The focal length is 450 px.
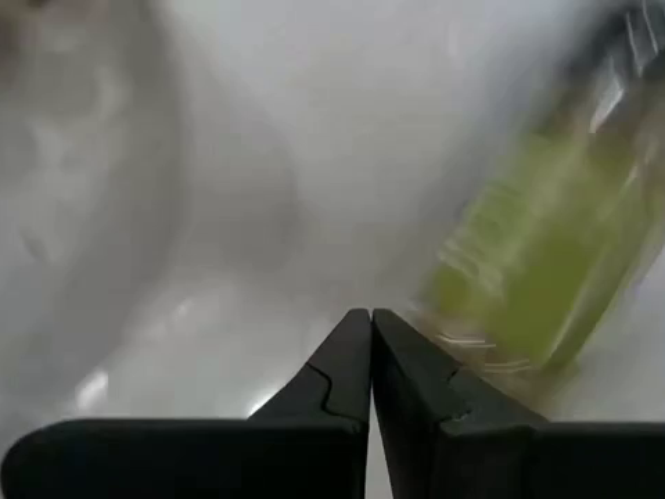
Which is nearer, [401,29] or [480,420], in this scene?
[480,420]

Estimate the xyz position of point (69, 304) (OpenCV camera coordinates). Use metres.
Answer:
(-0.097, 0.020, 0.164)

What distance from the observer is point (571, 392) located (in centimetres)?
13.9

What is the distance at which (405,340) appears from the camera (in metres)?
0.086

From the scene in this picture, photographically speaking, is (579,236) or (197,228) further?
(197,228)

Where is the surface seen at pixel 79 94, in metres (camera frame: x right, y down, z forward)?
(-0.091, -0.055, 0.160)

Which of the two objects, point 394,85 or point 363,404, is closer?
point 363,404

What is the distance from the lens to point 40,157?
0.163 metres

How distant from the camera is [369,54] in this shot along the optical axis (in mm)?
146

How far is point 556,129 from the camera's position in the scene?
0.123m

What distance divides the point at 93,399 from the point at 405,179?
138 millimetres

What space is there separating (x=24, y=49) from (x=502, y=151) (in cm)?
17.2

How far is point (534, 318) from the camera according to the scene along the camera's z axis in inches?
4.72

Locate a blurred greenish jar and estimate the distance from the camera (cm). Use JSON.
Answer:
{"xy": [552, 250], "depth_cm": 11.8}

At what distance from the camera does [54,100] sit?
16.1 cm

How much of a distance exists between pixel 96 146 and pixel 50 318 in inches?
2.60

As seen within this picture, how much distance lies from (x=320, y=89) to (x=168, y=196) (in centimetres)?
6.4

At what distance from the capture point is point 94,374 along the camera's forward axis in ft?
0.538
